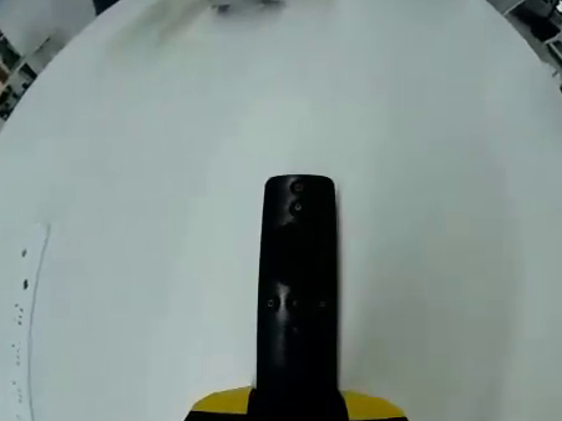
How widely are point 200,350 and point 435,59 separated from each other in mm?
321

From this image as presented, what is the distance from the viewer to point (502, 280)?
0.119m

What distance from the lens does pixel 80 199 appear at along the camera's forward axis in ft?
0.600

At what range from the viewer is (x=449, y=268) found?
0.128 meters

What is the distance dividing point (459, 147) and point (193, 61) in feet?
0.832

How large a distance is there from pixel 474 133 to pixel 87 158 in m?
0.338

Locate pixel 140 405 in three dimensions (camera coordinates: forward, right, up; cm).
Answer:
(11.5, -9.4, -11.6)

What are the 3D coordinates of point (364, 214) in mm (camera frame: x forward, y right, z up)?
(146, 48, -2)

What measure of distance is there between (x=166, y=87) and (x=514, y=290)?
32.7cm

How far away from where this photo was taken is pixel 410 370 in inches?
4.29

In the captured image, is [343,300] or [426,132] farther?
[426,132]

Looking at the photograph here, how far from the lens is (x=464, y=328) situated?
4.44 inches

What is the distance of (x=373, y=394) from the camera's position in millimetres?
107

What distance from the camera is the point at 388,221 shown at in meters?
0.143

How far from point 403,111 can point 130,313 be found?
0.776 ft

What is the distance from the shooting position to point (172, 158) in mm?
180

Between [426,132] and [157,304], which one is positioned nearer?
[157,304]

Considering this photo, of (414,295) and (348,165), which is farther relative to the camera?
(348,165)

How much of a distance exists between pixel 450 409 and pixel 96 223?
274 mm

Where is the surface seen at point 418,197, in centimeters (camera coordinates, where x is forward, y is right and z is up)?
(14.7, 8.4, 1.1)

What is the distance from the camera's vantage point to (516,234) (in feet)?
0.424
